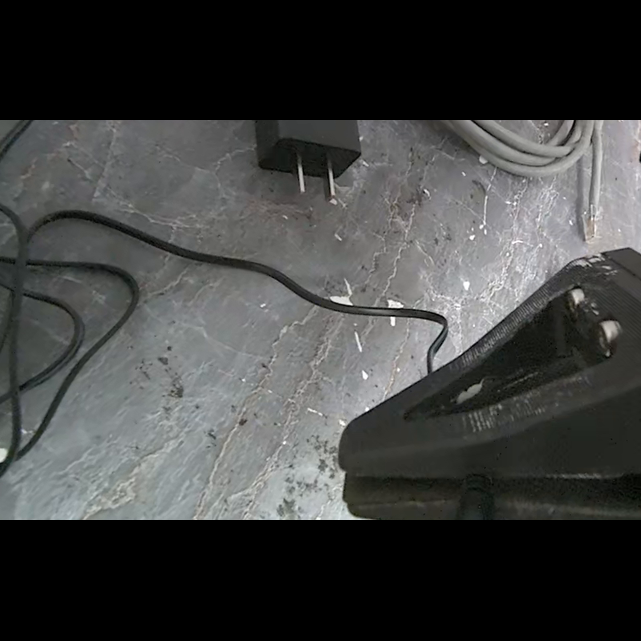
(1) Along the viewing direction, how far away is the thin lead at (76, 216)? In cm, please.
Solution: About 20.0 cm
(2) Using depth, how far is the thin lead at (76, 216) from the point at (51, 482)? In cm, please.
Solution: About 7.4 cm
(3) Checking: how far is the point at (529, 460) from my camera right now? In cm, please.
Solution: About 9.9 cm
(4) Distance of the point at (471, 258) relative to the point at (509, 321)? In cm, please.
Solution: About 14.6 cm
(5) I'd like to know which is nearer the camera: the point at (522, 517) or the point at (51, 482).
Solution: The point at (522, 517)
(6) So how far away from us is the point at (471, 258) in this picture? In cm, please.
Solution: About 26.9 cm
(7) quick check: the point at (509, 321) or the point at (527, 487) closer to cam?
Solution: The point at (527, 487)
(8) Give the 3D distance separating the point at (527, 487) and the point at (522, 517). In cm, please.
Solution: About 0.5 cm
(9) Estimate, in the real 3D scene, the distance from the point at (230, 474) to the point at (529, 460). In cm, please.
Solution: About 12.4 cm
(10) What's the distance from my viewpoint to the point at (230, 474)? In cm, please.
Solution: About 20.2 cm
